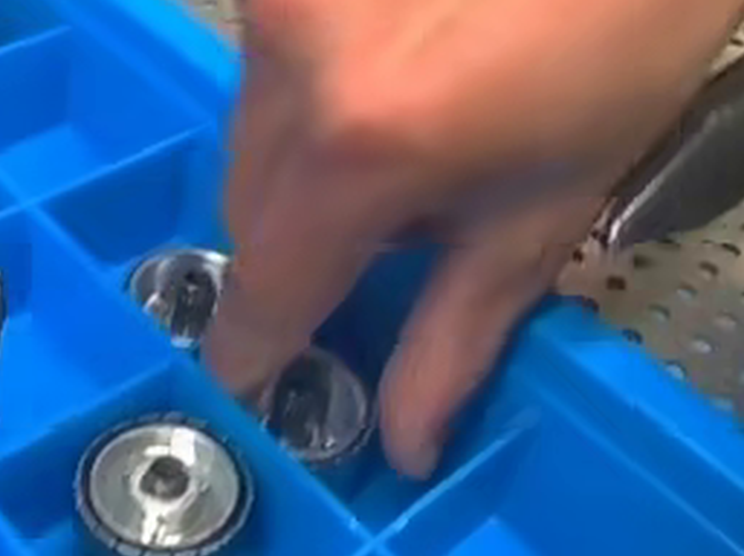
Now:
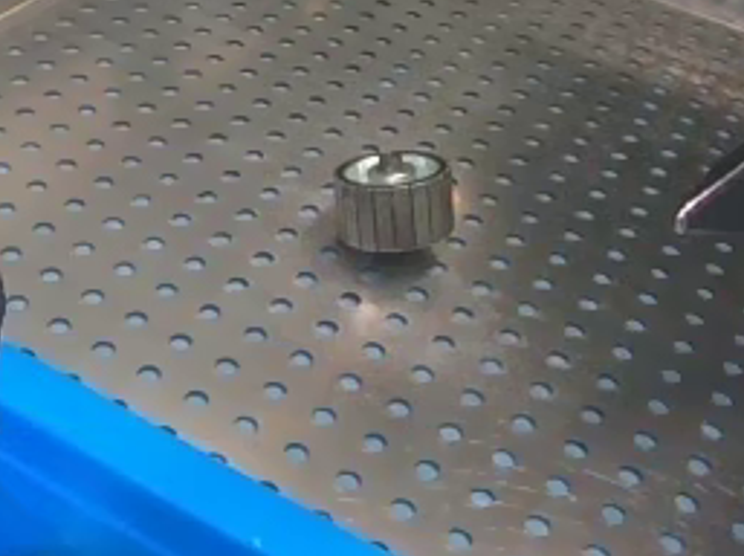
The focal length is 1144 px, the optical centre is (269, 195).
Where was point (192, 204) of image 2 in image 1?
hidden
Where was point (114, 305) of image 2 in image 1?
hidden
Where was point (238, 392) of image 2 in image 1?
hidden
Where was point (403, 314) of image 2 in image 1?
hidden
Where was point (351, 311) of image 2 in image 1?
hidden
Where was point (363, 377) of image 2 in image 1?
hidden
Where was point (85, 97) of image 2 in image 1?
out of view
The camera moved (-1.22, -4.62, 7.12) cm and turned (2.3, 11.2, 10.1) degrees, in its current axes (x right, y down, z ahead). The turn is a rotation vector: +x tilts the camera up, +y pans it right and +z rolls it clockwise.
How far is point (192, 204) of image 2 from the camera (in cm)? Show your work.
Same point in image 1: hidden, so can't triangulate
Estimated depth ≈ 35.4 cm
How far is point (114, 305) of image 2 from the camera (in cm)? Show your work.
Same point in image 1: hidden, so can't triangulate
Estimated depth ≈ 31.4 cm
